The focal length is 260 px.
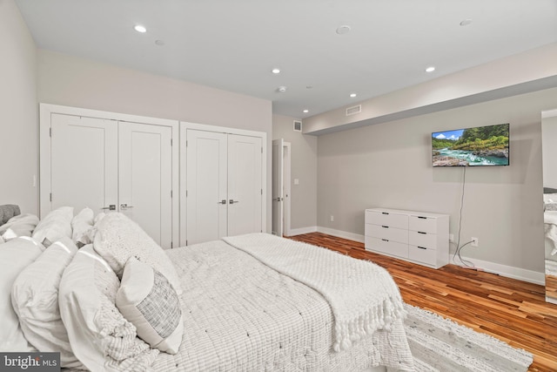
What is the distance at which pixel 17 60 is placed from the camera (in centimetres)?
212

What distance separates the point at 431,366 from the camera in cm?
182

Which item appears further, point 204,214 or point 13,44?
point 204,214

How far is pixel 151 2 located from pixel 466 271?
15.7 feet

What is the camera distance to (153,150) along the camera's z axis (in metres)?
3.39

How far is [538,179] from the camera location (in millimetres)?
3168

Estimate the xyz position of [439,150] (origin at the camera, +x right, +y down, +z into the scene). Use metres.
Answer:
(2.51, -0.55, 3.97)

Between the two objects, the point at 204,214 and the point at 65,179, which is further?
the point at 204,214

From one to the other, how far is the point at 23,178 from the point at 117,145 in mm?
1005

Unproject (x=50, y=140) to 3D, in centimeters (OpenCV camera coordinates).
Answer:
(-249, -49, 278)

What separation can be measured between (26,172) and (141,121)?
50.7 inches

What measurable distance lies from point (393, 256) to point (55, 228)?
4.33 metres

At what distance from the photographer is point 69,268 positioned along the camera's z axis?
0.98m

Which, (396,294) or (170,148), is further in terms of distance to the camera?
(170,148)

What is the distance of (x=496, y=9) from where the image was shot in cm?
212

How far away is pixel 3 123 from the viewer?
182cm

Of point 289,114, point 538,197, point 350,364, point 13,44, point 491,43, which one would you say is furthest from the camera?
point 289,114

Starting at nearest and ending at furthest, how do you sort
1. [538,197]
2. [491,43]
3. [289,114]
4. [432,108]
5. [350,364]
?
1. [350,364]
2. [491,43]
3. [538,197]
4. [432,108]
5. [289,114]

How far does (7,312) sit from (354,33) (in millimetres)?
2957

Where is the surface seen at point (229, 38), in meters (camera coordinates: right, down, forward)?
(-0.50, -1.48, 2.57)

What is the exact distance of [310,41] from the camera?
262 cm

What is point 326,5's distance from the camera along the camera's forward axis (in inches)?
82.0

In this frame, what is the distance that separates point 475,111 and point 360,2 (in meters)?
2.76
